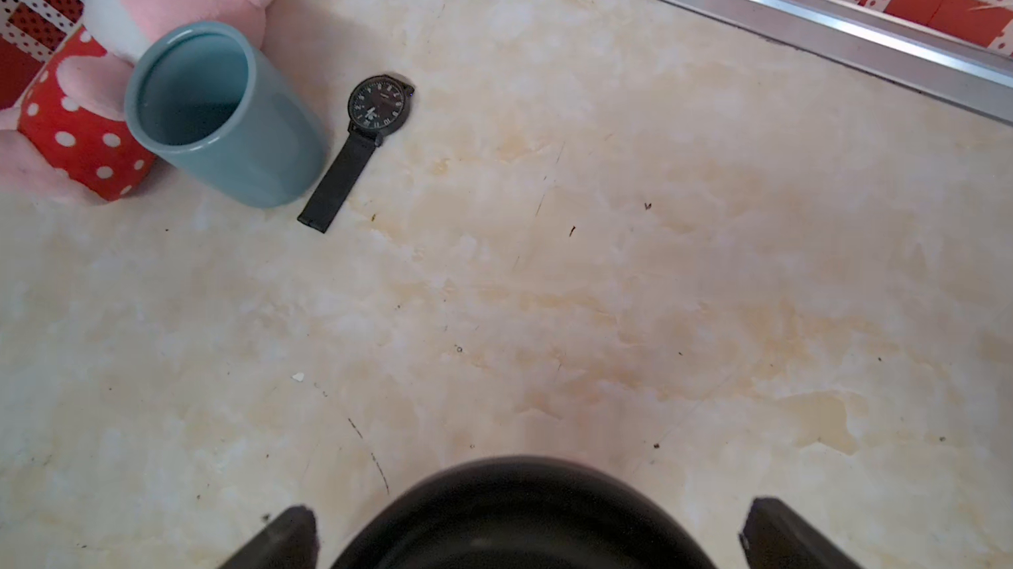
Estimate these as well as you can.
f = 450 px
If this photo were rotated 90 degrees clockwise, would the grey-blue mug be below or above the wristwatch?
above
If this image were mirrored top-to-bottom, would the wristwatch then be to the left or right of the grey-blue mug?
right
